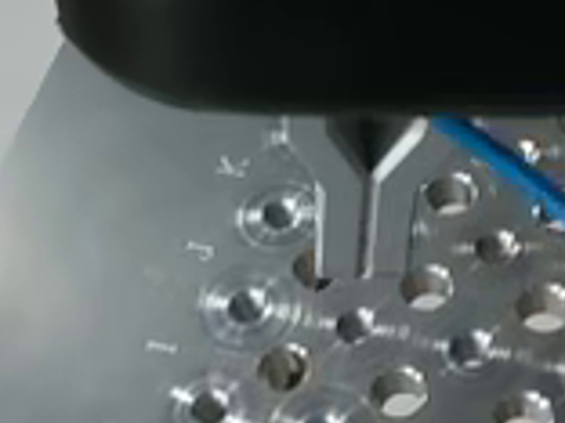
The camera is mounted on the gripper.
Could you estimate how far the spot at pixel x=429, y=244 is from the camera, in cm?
It's roughly 19.4 cm from the lens.
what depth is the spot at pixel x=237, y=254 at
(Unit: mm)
Around 202 mm.
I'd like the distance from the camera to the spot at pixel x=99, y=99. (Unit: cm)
23.0 cm, roughly.
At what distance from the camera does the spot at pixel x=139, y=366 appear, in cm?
Somewhere near 19.3 cm.
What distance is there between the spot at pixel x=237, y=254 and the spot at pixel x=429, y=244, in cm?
It's about 3.5 cm.
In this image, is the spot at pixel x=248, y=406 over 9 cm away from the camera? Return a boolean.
True
